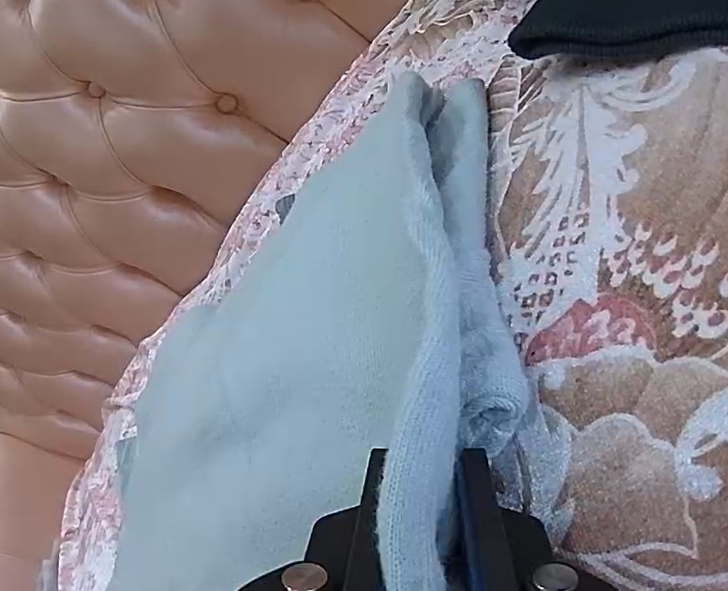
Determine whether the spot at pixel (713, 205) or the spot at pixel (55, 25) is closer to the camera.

the spot at pixel (713, 205)

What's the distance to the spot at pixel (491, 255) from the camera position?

169 mm

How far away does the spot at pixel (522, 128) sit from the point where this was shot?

188 mm

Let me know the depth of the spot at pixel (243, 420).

207 mm

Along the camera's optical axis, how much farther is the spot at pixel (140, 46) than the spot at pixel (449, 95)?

325 mm

